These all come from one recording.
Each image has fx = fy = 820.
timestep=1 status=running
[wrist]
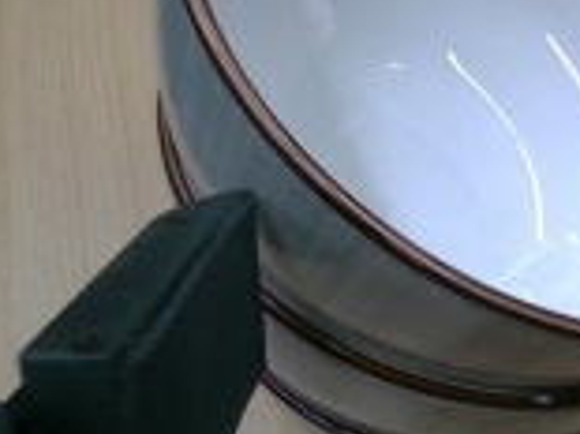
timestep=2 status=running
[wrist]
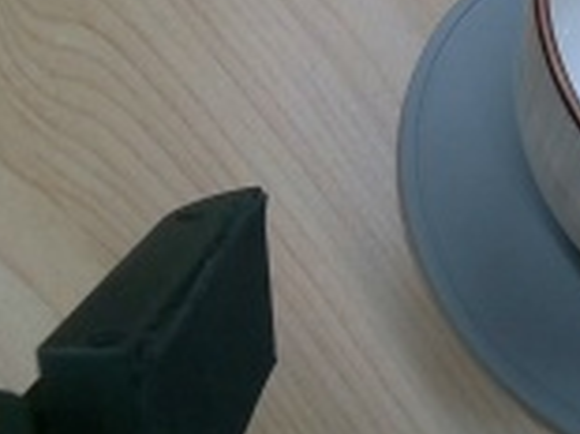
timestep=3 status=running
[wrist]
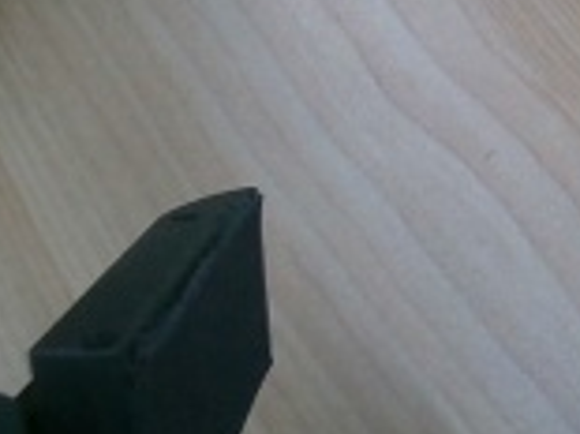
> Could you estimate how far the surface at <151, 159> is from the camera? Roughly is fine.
Around 16 cm.
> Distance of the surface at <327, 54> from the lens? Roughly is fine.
I'd estimate 17 cm.
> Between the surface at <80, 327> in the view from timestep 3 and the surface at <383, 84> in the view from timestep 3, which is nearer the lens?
The surface at <80, 327> in the view from timestep 3, I think.
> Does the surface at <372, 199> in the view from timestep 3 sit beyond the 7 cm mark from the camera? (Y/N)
Y
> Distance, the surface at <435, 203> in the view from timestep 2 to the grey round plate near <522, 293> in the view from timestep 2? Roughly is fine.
Around 3 cm.
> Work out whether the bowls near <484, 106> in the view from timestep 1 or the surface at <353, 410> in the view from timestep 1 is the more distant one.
The bowls near <484, 106> in the view from timestep 1 is the more distant one.
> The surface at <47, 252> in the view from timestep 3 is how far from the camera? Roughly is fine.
The surface at <47, 252> in the view from timestep 3 sits about 15 cm away.
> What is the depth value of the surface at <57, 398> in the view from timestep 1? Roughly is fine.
That's 7 cm.
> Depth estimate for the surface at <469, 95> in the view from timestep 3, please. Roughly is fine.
The surface at <469, 95> in the view from timestep 3 sits about 17 cm away.
